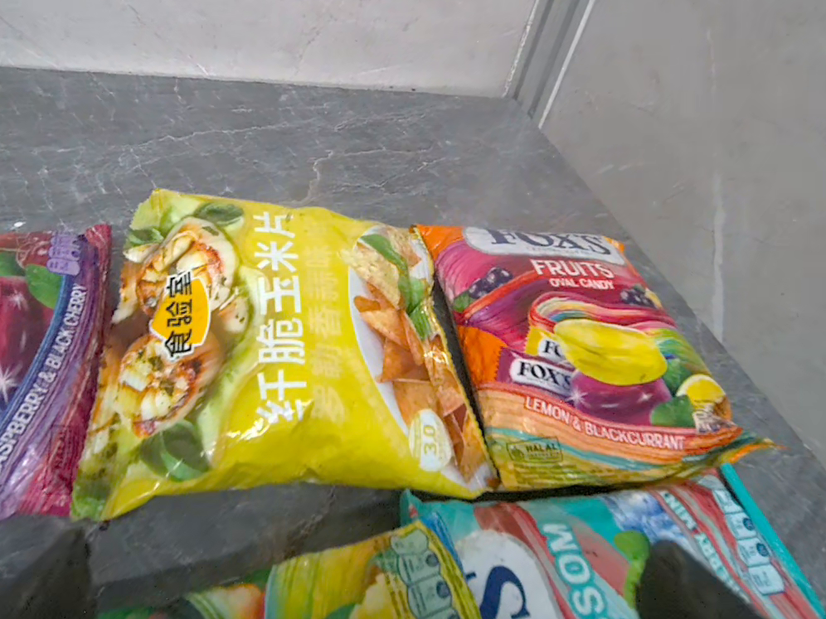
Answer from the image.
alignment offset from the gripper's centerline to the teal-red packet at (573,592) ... 2.6 in to the right / 3.2 in down
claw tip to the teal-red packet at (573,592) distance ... 4.5 in
